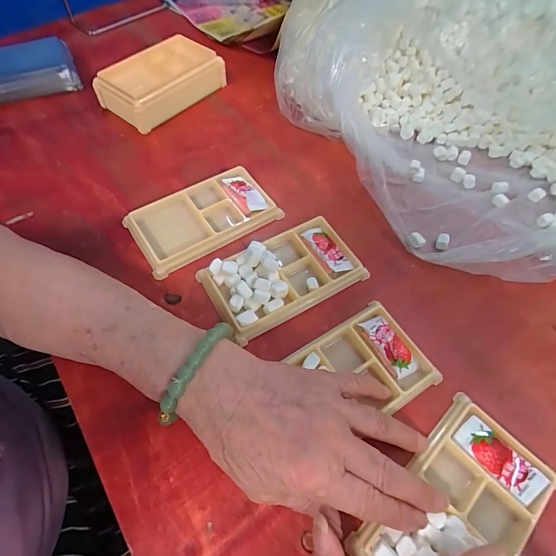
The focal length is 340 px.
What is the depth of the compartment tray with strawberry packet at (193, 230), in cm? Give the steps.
Edge pixels: (140, 249), (261, 187)
Actual span ~ 13.3 cm
Span in pixels = sqrt((261 - 140)**2 + (249 - 187)**2) = 136 px
Distance from the camera = focal length * actual span / span in pixels = 340 * 13.3 / 136 = 33.2 cm
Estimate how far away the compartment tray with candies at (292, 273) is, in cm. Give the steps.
Edge pixels: (216, 312), (344, 242)
Actual span ~ 12.8 cm
Span in pixels = sqrt((344 - 216)**2 + (312 - 242)**2) = 146 px
Distance from the camera = focal length * actual span / span in pixels = 340 * 12.8 / 146 = 29.8 cm
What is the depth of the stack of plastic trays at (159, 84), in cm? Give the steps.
Edge pixels: (109, 110), (210, 49)
Actual span ~ 14.5 cm
Span in pixels = sqrt((210 - 109)**2 + (110 - 49)**2) = 118 px
Distance from the camera = focal length * actual span / span in pixels = 340 * 14.5 / 118 = 41.8 cm
